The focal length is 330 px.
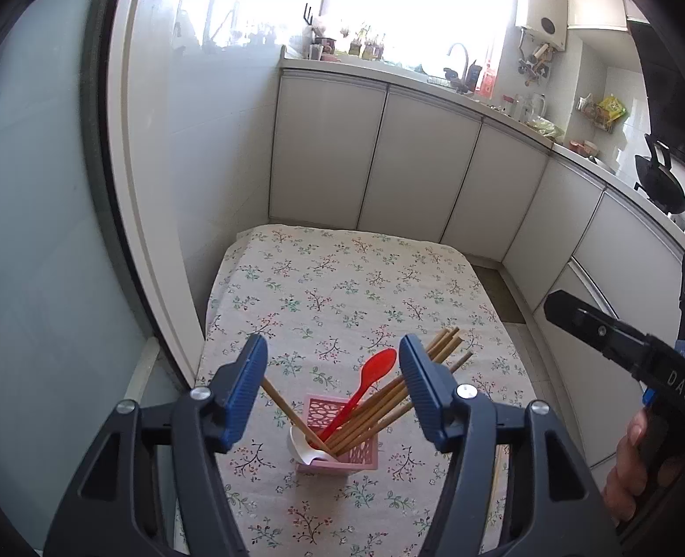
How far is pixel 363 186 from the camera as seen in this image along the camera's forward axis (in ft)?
3.365

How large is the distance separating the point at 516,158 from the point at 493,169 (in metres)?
0.133

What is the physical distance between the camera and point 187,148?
1.247 feet

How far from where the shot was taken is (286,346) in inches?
15.86

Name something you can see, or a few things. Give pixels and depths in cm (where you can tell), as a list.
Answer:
- pink lattice holder [364, 455]: 23.4 cm
- pale stick [497, 474]
- lone chopstick [285, 410]
- white spoon [307, 448]: 20.7 cm
- red spoon [367, 386]: 24.7 cm

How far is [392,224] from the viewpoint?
1.131 metres

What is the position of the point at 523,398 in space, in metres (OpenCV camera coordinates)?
(0.341, 0.225, 0.386)

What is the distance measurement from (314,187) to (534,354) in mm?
1157

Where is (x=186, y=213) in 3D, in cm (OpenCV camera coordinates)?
(-29.5, -12.2, 44.1)

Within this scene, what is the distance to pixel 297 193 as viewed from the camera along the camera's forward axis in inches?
41.45

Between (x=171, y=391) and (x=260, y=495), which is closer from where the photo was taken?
(x=260, y=495)

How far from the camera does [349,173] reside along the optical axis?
99.2 centimetres

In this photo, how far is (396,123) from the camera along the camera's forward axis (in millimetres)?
856

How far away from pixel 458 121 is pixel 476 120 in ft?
0.253

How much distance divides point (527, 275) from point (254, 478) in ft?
4.123

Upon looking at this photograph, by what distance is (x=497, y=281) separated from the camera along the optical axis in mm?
1218

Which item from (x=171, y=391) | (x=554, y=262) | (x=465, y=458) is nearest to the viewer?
(x=465, y=458)

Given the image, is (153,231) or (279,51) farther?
(279,51)
